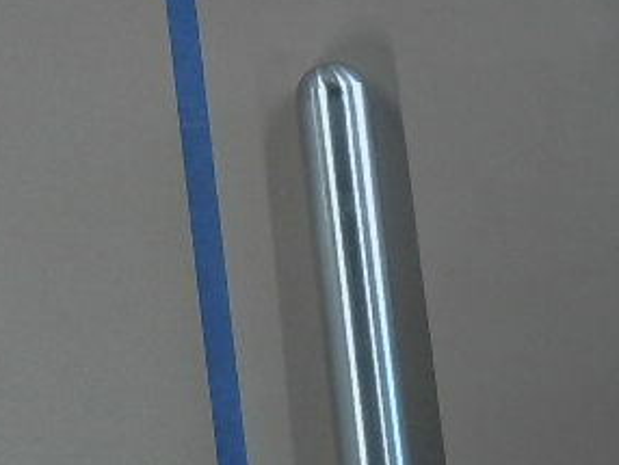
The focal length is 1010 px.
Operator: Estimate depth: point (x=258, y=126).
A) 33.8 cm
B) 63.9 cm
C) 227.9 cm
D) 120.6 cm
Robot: A) 33.8 cm
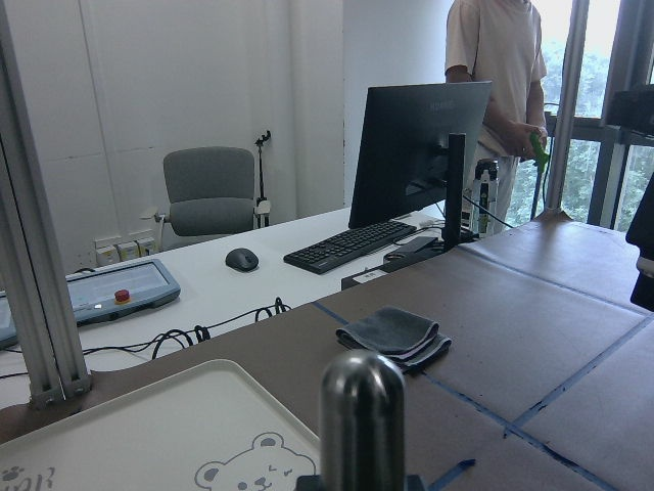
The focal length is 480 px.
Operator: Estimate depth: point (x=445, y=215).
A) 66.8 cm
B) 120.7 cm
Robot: B) 120.7 cm
